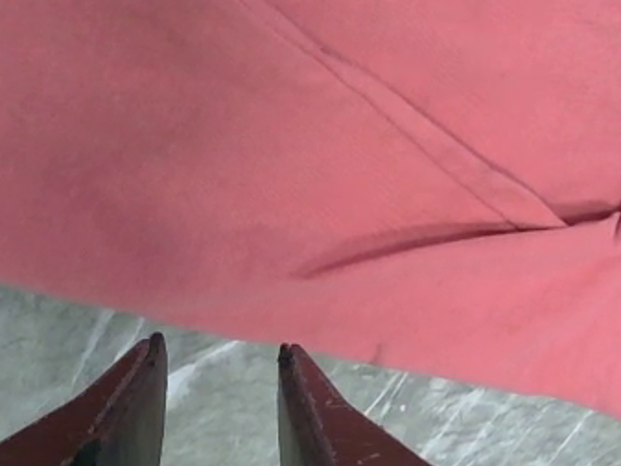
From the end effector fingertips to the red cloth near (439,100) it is 17 cm.
